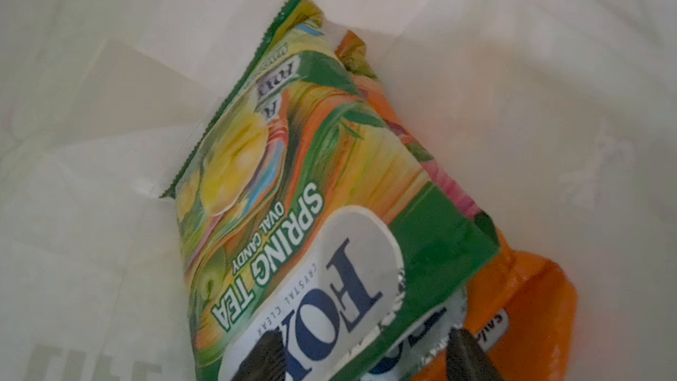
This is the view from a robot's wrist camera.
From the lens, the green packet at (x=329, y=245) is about 5.0 in away.
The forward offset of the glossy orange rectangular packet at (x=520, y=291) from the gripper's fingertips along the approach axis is 0.7 in.
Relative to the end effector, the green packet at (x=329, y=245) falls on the left.
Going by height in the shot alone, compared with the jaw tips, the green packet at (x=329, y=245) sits higher.
